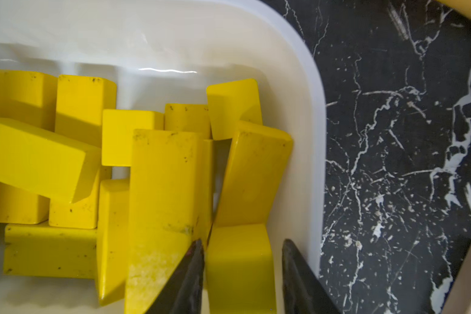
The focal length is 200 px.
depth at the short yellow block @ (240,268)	0.09 meters
